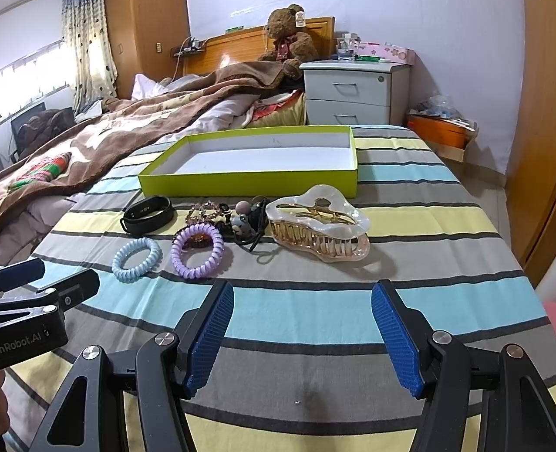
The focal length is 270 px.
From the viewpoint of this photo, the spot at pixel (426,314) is sixteen centimetres away.
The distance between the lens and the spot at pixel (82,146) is ninety centimetres.
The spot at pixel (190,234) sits twenty-four centimetres from the camera.
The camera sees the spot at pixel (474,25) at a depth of seventy-six centimetres.
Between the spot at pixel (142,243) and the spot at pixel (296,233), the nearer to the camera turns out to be the spot at pixel (296,233).
